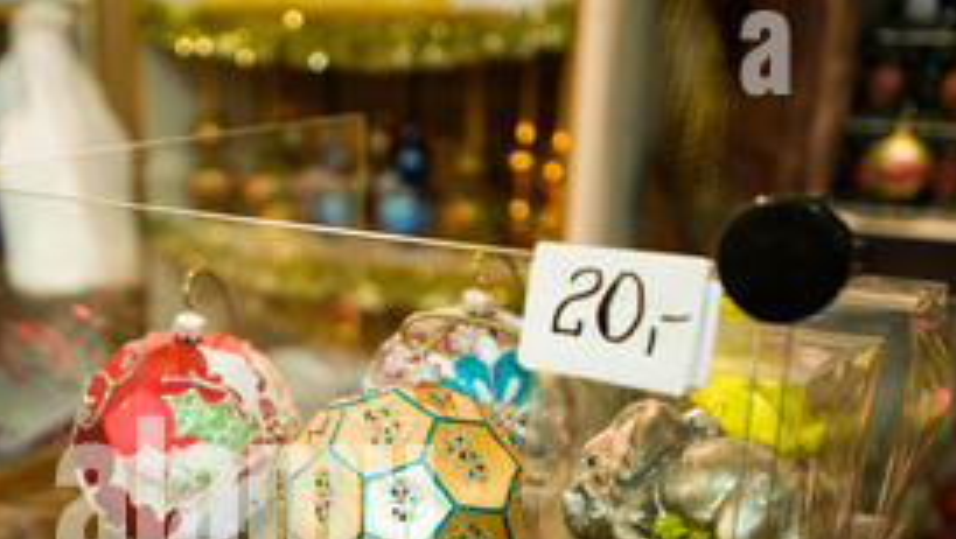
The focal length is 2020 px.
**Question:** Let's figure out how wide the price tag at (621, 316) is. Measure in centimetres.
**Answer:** Just about 6.3 centimetres.

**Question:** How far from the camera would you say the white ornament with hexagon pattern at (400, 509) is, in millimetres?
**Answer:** It's 782 millimetres away.

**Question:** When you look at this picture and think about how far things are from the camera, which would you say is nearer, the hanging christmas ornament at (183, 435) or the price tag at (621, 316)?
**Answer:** The price tag is the nearer one.

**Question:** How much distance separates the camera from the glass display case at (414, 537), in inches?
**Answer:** Close to 30.8 inches.

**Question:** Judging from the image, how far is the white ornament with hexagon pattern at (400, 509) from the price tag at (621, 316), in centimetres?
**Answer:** About 13.8 centimetres, straight-line.

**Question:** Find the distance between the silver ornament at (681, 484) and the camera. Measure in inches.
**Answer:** 28.0 inches from the camera.

